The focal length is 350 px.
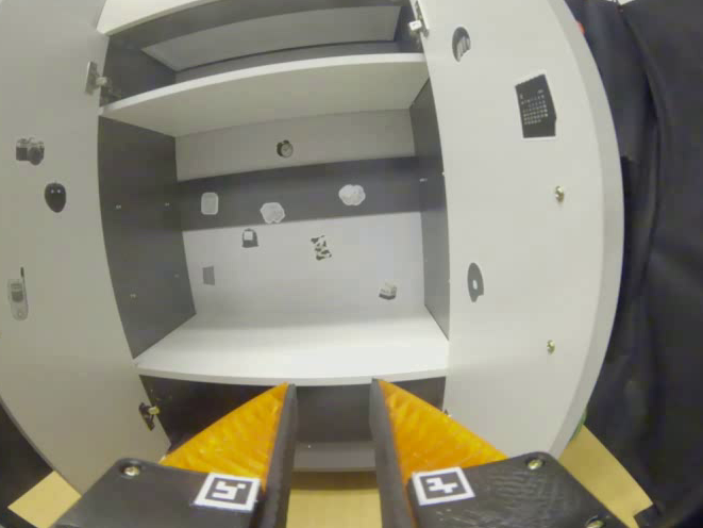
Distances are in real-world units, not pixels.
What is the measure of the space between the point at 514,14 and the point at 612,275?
0.184 m

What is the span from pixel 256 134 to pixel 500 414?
0.706 m

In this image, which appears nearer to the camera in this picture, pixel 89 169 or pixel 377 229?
pixel 89 169

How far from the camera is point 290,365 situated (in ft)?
1.719

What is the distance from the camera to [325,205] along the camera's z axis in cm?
71.0

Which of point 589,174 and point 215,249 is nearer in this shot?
point 589,174

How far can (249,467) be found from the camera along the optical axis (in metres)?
0.080

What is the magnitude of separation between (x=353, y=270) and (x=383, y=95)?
0.416m

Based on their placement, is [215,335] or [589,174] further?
[215,335]

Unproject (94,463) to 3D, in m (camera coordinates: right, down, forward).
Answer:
(-0.353, 0.334, 0.296)

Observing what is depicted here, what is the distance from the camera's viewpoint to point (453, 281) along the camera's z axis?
0.407 metres

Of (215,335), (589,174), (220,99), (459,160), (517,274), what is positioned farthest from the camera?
(215,335)

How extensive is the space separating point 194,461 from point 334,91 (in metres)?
0.572

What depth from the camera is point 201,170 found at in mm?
682

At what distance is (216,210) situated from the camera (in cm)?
70.7

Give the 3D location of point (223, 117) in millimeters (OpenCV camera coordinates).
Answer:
(-244, -320, 572)

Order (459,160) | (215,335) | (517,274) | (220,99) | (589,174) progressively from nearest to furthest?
(589,174) → (517,274) → (459,160) → (220,99) → (215,335)

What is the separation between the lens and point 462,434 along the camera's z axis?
9.7 centimetres

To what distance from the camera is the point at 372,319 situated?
0.700 m

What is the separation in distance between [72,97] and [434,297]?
733mm

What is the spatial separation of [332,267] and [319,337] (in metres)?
0.191

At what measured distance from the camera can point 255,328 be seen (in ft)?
2.227

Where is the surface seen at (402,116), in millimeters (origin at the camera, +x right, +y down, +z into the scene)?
(112, -349, 653)
